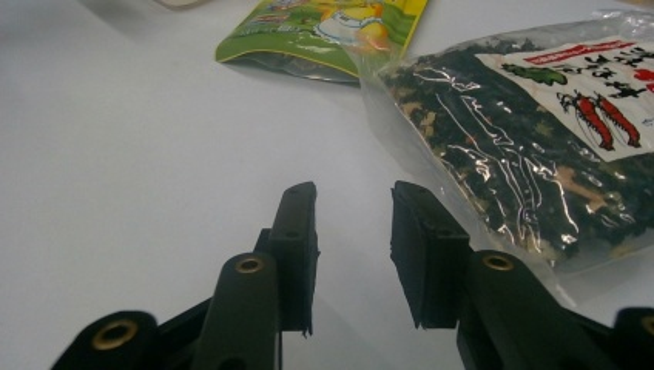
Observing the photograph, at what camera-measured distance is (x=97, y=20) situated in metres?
0.332

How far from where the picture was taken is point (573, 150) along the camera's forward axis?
0.495 ft

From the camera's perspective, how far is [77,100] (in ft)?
0.805

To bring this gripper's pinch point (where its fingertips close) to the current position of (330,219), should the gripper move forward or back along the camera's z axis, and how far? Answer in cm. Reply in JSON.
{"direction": "forward", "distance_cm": 5.7}

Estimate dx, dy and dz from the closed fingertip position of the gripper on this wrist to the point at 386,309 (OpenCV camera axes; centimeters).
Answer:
(1.6, 4.5, 2.7)

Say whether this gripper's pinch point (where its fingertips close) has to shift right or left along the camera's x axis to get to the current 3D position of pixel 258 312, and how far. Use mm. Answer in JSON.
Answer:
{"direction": "left", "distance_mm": 20}

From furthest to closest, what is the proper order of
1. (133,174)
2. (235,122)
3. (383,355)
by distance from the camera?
(235,122) → (133,174) → (383,355)

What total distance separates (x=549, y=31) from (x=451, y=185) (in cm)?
16.8

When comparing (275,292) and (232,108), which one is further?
(232,108)

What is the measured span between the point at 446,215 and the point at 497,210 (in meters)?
0.079

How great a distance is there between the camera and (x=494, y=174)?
0.501ft

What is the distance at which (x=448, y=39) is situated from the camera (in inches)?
10.99

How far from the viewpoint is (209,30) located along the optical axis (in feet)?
1.014

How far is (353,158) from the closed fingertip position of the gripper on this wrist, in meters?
0.087

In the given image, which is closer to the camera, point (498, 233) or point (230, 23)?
point (498, 233)

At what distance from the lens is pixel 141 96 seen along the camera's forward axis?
0.245 m

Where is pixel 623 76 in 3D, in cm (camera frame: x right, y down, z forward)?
(16.7, -6.1, 18.7)

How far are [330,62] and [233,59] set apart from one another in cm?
9.1

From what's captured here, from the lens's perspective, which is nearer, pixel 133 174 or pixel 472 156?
pixel 472 156

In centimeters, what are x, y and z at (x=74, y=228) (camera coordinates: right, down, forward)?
(-13.0, 2.3, 17.3)

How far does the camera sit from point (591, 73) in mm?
190

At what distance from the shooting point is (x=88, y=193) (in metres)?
0.187

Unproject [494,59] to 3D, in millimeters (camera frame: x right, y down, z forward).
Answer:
(104, -78, 206)

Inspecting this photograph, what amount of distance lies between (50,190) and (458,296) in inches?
8.73

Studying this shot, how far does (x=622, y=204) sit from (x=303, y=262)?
0.461 feet

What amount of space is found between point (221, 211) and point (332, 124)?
0.293 ft

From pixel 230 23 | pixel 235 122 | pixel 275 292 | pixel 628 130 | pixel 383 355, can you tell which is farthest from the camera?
pixel 230 23
